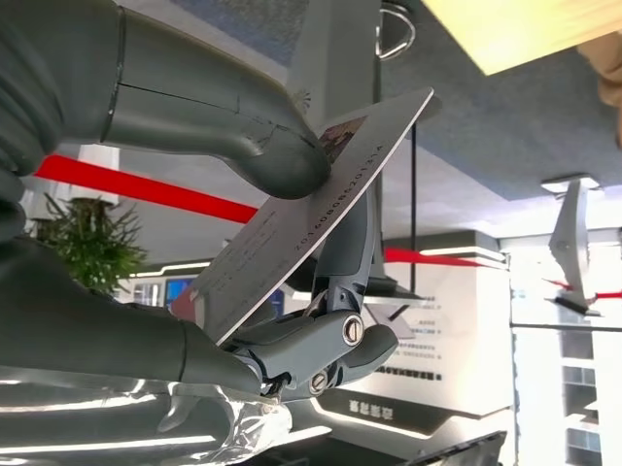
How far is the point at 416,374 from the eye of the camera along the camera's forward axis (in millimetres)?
5496

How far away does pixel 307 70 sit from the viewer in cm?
121.6

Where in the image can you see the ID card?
[306, 215]

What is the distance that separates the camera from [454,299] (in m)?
5.457

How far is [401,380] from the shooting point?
5598 millimetres

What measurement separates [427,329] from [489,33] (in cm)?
545.6

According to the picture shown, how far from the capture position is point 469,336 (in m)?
5.216

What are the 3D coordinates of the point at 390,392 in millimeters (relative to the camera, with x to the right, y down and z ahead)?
(1075, 2172, 5648)

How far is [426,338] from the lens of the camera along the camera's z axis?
5548 mm

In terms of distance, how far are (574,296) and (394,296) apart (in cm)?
263.2

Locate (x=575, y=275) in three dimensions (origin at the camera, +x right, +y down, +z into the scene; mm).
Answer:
(2000, 319, 3143)

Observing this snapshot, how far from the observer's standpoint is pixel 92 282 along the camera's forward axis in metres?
2.755

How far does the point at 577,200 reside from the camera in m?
3.333
